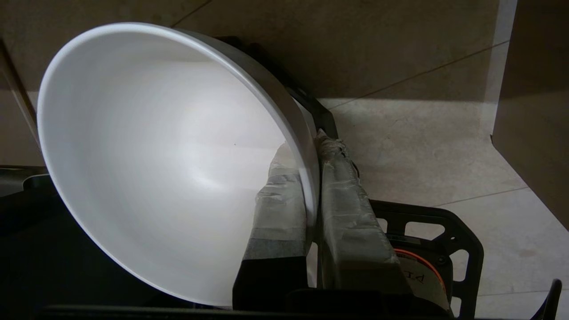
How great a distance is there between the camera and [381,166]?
710 millimetres

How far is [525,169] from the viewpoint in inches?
17.35

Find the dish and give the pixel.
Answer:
(169, 164)

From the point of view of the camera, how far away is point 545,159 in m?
0.389

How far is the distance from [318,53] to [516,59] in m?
0.355

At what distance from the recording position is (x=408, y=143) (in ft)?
2.177

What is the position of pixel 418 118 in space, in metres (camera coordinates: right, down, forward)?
(0.290, -0.094, 0.631)

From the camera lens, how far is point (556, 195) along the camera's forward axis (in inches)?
14.41

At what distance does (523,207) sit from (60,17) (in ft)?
4.094

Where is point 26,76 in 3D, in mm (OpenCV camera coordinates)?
(-789, -253, 852)

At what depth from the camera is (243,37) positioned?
2.124 ft

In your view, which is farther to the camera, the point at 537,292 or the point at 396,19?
the point at 537,292

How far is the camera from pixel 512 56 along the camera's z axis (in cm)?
48.1

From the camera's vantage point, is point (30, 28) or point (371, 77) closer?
point (371, 77)

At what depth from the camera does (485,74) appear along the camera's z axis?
21.93 inches

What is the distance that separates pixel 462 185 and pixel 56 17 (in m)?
1.113

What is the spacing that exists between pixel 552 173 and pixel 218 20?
0.663 meters

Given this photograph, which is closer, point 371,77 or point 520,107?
point 520,107
